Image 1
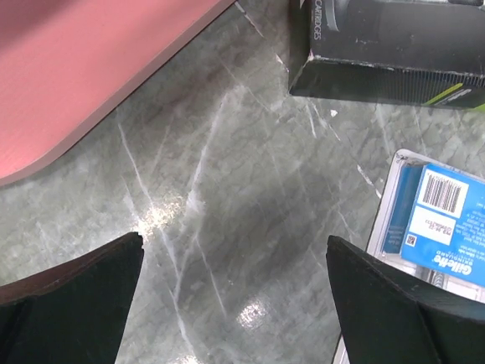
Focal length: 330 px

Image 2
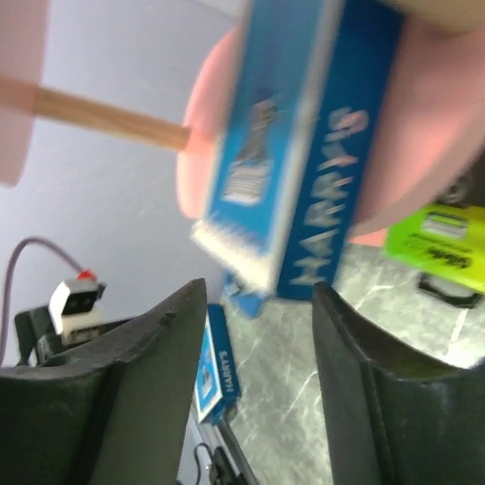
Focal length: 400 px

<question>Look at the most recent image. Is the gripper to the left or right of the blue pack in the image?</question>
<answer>left</answer>
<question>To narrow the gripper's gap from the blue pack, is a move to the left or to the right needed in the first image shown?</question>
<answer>right</answer>
